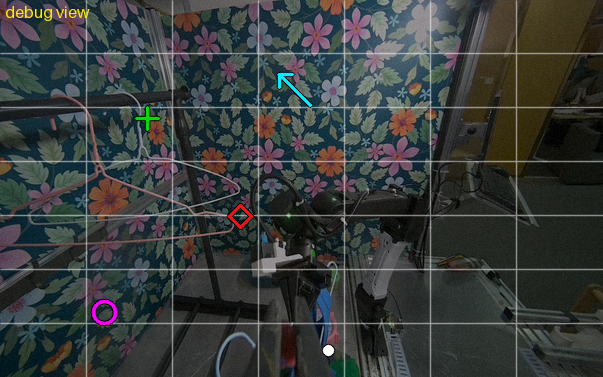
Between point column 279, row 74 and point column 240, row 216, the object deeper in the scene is point column 240, row 216.
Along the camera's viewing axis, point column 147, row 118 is 766 millimetres out.
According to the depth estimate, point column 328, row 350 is 619 millimetres from the camera.
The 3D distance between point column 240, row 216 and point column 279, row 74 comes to 638 millimetres.
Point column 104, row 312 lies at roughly 624 millimetres from the camera.
